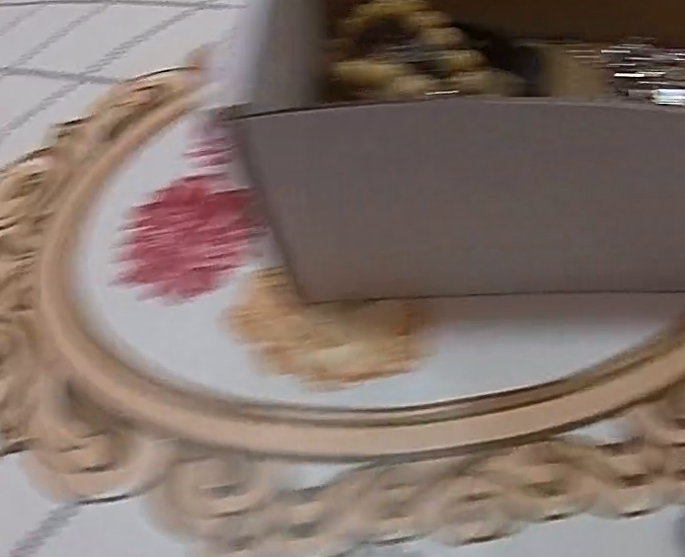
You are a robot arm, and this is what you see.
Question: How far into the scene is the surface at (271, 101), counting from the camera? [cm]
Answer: Close to 13.1 centimeters.

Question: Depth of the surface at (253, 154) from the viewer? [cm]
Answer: Looks like 11.5 centimeters.

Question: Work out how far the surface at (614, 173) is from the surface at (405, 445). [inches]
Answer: Around 3.1 inches.

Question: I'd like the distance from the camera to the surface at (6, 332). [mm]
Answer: Roughly 178 millimeters.

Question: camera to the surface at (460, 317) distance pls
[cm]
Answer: It's 15.7 centimeters away.

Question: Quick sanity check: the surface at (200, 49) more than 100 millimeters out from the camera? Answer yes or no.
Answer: yes

